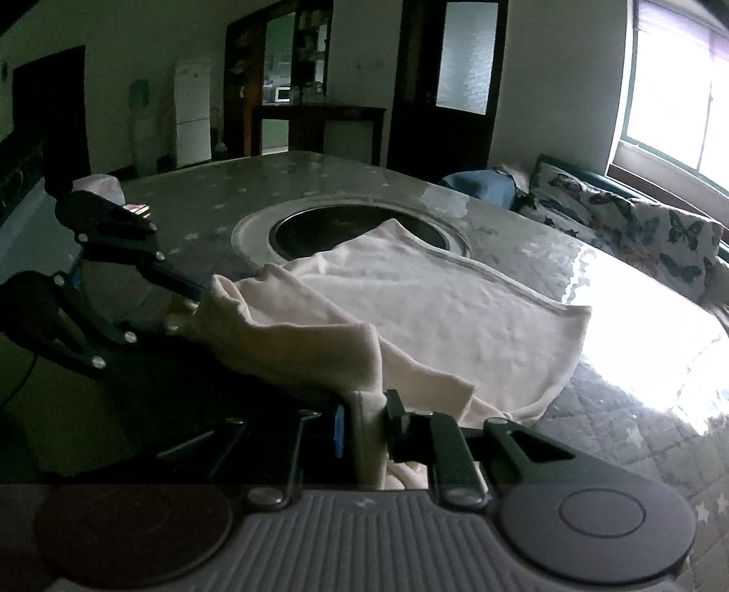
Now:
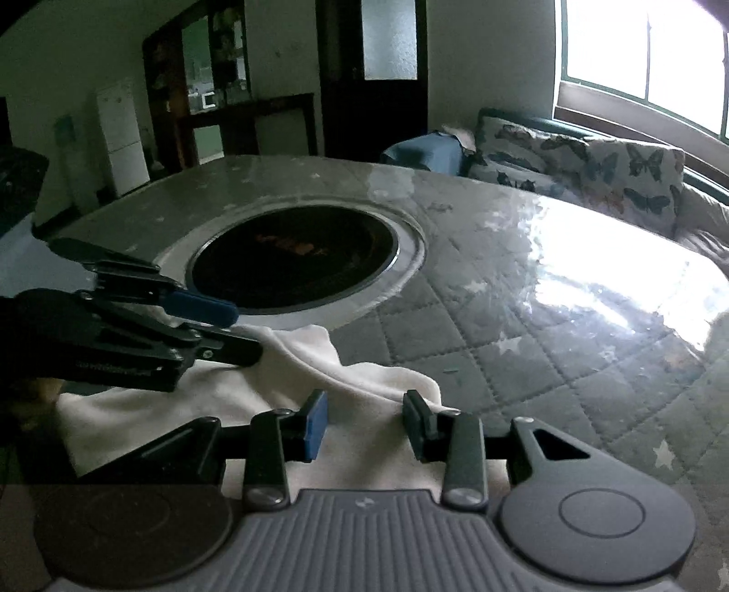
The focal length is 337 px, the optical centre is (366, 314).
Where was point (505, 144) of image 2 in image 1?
[556, 192]
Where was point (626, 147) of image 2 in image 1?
[669, 213]
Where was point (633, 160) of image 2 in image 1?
[673, 227]
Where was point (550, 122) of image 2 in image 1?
[602, 178]
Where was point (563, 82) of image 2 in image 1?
[621, 142]
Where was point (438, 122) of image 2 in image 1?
[498, 160]
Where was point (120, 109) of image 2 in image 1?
[195, 85]
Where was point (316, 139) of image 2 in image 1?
[380, 153]
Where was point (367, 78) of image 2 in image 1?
[438, 104]
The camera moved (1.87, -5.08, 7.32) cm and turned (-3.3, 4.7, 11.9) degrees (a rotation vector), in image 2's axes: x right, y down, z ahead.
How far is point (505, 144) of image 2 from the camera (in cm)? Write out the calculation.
Match in image 1: (556, 192)
Lens distortion: too large to triangulate
Estimated depth: about 149.4 cm
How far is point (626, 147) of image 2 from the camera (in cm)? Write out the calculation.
Match in image 1: (669, 213)
Lens distortion: too large to triangulate
Estimated depth: about 114.0 cm
